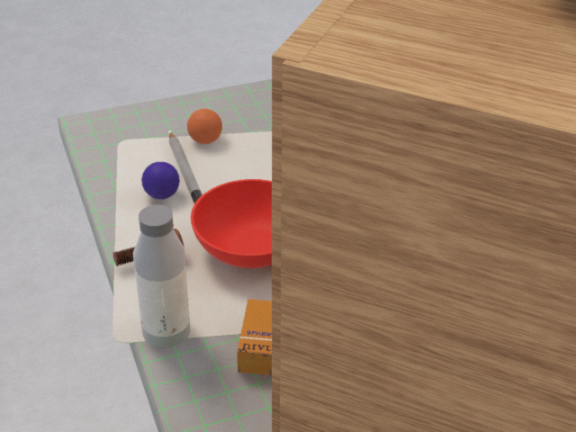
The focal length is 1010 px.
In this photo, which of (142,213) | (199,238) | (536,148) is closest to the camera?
(536,148)

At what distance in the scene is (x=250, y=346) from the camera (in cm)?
92.0

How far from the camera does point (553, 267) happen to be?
0.469m

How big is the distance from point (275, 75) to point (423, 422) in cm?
22.2

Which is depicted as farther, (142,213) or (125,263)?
(125,263)

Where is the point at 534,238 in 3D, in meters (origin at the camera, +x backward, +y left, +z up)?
(-0.464, -0.113, -0.011)

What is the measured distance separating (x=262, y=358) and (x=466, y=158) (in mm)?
501

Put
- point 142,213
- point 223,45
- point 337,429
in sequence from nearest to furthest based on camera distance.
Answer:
point 337,429, point 142,213, point 223,45

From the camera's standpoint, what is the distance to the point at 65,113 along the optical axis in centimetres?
258.4

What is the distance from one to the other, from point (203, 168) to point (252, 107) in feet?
0.473

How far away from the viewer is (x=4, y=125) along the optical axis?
2539 millimetres

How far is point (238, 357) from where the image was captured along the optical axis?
0.922m

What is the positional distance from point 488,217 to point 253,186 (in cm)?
64.3

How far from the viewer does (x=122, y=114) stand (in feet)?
4.174

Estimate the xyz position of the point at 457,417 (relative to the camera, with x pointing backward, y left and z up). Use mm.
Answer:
(-556, -94, -111)

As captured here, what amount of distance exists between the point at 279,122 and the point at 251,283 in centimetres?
55.0

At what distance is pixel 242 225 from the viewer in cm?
109.5

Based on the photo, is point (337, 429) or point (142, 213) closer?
point (337, 429)

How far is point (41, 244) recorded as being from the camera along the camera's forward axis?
2.183 metres

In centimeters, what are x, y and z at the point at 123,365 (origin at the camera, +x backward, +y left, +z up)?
(-191.0, 31.2, -28.4)

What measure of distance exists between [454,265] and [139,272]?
1.536 ft

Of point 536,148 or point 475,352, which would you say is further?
point 475,352

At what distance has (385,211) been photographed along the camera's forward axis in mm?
492
